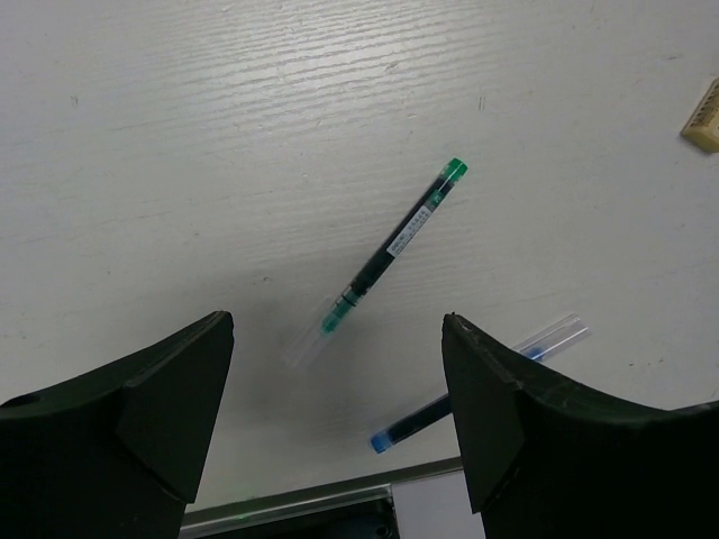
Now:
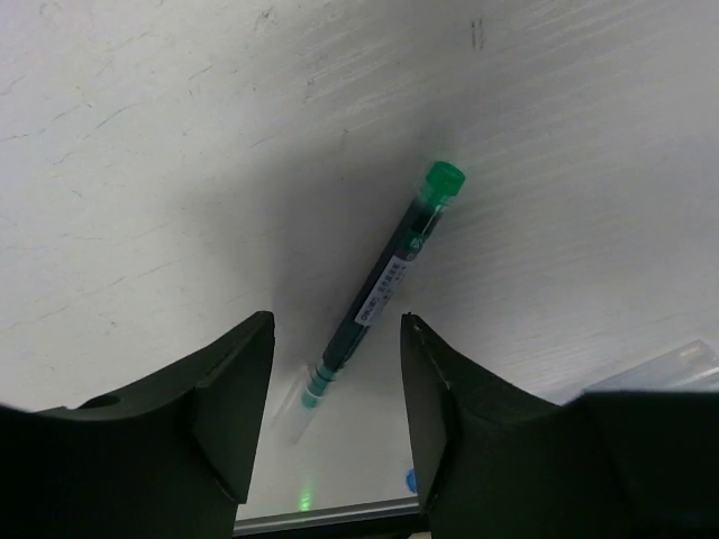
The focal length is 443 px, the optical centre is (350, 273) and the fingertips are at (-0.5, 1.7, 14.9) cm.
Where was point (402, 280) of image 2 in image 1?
[423, 224]
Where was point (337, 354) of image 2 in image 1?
[365, 279]
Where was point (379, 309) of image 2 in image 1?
[404, 243]
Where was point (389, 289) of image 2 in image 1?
[414, 229]
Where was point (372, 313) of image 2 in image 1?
[399, 246]
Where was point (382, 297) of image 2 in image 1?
[409, 234]
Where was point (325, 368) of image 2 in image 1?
[352, 293]
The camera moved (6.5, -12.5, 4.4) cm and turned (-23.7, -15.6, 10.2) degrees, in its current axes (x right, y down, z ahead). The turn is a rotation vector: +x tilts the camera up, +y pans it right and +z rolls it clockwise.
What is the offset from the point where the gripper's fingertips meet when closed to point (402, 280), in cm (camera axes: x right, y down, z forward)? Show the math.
Match in image 1: (423, 224)
Lens distortion: small
With the camera's turn undone = (423, 224) rotated by (23.7, 15.6, -10.2) degrees = (549, -28)
Disparity in y = -28 − 280 = -308 px
Pixels from centre = -28 − 273 = -301 px
Depth = (focal length × move down − pixels from centre × move ahead) / disparity = (443 × (-12.5) − (-301) × 4.4) / (-308) = (-5537.5 − (-1324.4)) / (-308) = -4213.1 / (-308) = 13.7 cm
Right of the camera = (x − centre x) × depth / focal length = (402 − 350) × 13.7 / 443 = 1.6 cm
Down from the camera = (y − centre y) × depth / focal length = (280 − 273) × 13.7 / 443 = 0.2 cm
From the fingertips = (right, down, depth) − fingertips = (1.6, 0.2, 13.7) − (-0.5, 1.7, 14.9) = (2.1, -1.5, -1.2) cm
Between the fingers? no
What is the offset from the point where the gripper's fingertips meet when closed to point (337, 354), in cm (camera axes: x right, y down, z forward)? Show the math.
Match in image 1: (365, 279)
Lens distortion: small
With the camera's turn undone = (365, 279) rotated by (23.7, 15.6, -10.2) degrees = (481, 65)
Disparity in y = 65 − 354 = -289 px
Pixels from centre = 65 − 273 = -208 px
Depth = (focal length × move down − pixels from centre × move ahead) / disparity = (443 × (-12.5) − (-208) × 4.4) / (-289) = (-5537.5 − (-915.2)) / (-289) = -4622.3 / (-289) = 16.0 cm
Right of the camera = (x − centre x) × depth / focal length = (337 − 350) × 16.0 / 443 = -0.5 cm
Down from the camera = (y − centre y) × depth / focal length = (354 − 273) × 16.0 / 443 = 2.9 cm
From the fingertips = (right, down, depth) − fingertips = (-0.5, 2.9, 16.0) − (-0.5, 1.7, 14.9) = (0.0, 1.2, 1.1) cm
Between the fingers? maybe
